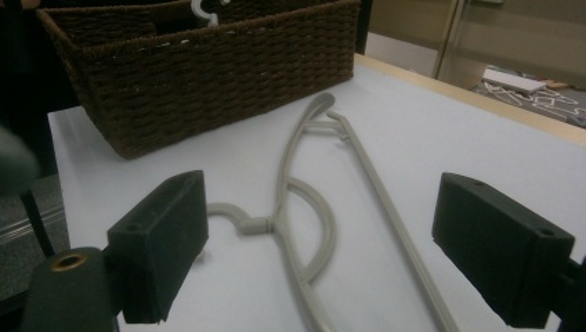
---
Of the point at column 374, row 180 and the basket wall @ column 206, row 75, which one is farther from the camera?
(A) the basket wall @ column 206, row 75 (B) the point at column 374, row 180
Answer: A
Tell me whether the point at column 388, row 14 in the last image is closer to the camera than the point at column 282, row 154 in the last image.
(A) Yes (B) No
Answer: B
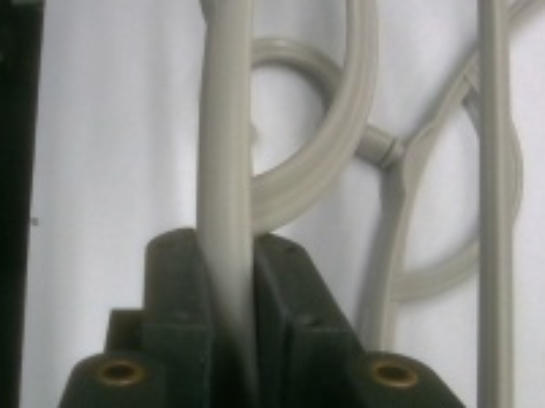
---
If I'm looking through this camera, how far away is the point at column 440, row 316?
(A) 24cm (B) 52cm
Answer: A
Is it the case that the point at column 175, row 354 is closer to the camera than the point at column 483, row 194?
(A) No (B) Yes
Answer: B
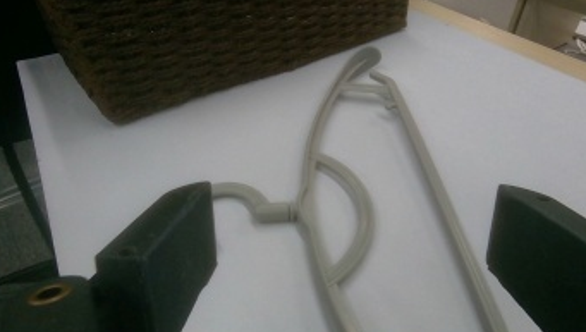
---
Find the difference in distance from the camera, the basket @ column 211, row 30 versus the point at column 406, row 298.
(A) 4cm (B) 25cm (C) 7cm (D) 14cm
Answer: D
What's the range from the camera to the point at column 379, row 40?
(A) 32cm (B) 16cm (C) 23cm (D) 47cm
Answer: D
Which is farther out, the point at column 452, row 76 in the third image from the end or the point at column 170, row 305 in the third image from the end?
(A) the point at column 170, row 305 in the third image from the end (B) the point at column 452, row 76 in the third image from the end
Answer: B
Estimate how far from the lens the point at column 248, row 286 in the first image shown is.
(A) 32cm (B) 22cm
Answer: B
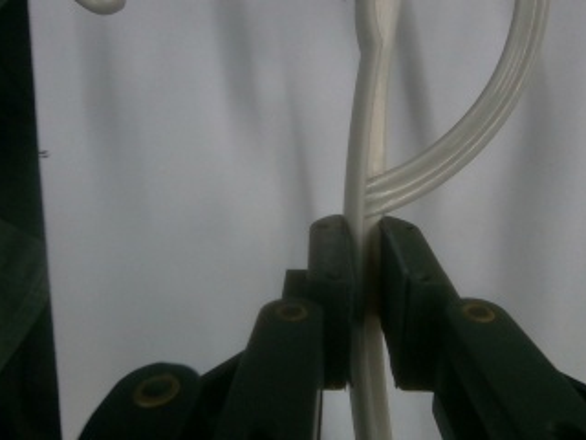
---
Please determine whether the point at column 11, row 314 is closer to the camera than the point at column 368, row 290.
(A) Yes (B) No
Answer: B
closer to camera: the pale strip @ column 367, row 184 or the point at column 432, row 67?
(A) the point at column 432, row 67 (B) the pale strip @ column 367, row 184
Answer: B
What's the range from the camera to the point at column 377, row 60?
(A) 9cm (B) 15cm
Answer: A
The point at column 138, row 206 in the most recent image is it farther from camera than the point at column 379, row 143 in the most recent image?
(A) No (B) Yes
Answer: B
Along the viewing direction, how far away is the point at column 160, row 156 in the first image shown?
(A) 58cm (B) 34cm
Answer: B
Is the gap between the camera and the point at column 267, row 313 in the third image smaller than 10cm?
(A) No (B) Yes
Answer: A
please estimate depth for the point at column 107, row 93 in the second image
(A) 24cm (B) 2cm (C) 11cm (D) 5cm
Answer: A
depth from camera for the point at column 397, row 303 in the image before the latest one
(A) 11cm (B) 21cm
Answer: B
